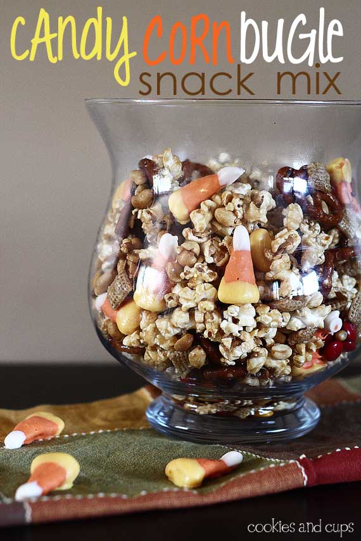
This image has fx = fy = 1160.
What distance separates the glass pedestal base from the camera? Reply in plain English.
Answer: Around 60.8 cm.
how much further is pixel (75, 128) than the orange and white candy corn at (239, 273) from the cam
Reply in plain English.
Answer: 25.3 cm more distance.
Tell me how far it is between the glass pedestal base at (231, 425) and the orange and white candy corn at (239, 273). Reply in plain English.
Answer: Approximately 9.6 cm.
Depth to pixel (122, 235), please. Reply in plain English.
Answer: 59.4 cm from the camera.
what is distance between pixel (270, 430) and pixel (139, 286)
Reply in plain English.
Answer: Looks like 10.6 cm.
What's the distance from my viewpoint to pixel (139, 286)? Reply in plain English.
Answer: Around 58.1 cm.
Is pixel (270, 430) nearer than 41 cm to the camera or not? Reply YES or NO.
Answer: NO
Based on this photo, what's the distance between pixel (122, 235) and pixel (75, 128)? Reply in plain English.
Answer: They're about 23.2 cm apart.
